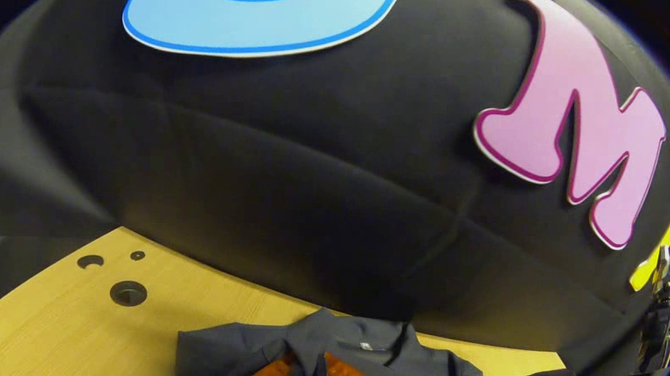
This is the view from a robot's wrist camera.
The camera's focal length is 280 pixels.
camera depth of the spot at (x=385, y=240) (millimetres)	284
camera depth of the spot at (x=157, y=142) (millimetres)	261
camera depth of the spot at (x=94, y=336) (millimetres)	167
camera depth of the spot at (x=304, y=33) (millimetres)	198
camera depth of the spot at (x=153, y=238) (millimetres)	366
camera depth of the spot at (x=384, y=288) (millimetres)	323
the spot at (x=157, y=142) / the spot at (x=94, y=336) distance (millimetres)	274
